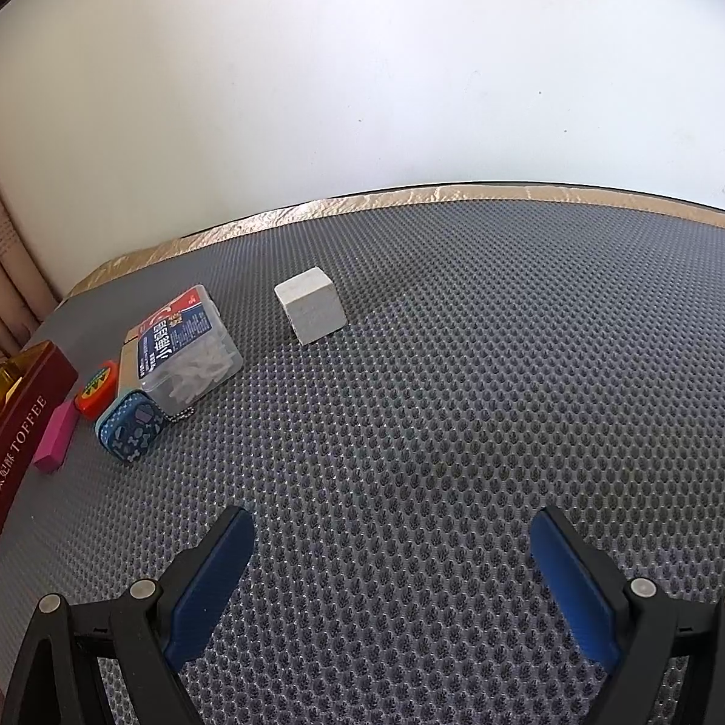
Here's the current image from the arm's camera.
> Toward the white cube at (x=311, y=312): must the blue patterned tin at (x=131, y=424) shift left or right in the frame?
right
> Is the white cube at (x=311, y=312) wider than what fits between fingers that open to 7 centimeters?
no
> I need the image direction: is the blue patterned tin at (x=131, y=424) up or down from the white cube at (x=311, y=312) in this shot?
down
